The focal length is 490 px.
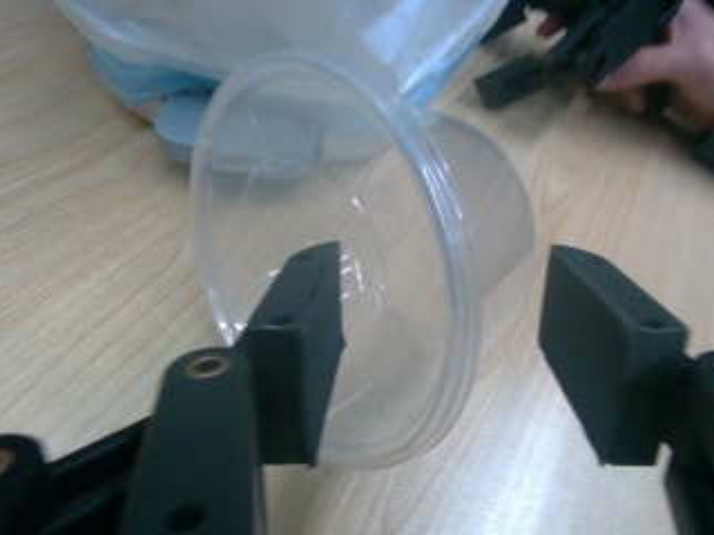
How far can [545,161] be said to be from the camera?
0.285 metres

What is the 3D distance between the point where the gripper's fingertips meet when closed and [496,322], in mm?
110

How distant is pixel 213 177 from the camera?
0.172 m

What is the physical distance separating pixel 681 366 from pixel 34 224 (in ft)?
0.749

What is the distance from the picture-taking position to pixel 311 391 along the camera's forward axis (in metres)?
0.081

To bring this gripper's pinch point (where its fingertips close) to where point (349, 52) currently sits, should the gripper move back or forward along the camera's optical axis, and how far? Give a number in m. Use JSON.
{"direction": "forward", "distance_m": 0.062}

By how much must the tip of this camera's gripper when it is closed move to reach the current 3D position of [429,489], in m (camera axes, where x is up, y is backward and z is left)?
(-0.070, -0.055, -0.006)

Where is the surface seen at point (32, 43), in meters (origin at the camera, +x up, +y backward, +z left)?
(0.119, -0.273, 0.172)

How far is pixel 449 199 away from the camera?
0.321ft

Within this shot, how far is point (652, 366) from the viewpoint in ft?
0.232

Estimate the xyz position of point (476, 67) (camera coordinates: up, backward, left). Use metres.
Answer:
(0.141, -0.335, -0.084)

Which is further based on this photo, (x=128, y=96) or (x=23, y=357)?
(x=128, y=96)

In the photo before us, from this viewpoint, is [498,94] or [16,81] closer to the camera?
[16,81]

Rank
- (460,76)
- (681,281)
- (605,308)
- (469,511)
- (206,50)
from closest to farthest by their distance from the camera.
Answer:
(605,308), (469,511), (206,50), (681,281), (460,76)

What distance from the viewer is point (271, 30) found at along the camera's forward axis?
6.80 inches

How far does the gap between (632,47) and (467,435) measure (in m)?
0.237

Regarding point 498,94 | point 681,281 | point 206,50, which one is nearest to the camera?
point 206,50

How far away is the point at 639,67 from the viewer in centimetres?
27.2

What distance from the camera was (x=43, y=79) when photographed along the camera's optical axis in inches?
10.15

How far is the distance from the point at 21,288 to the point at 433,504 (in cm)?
16.9

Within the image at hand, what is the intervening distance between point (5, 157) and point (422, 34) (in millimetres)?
188

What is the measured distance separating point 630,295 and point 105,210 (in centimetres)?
20.8

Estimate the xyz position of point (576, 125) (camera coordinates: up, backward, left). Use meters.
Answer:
(0.096, -0.314, -0.148)

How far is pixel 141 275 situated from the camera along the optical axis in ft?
0.656

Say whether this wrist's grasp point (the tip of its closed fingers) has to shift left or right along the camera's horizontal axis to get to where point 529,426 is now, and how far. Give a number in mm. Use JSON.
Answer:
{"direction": "right", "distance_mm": 49}

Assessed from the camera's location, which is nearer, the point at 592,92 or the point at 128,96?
the point at 128,96

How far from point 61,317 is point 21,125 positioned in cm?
10.9
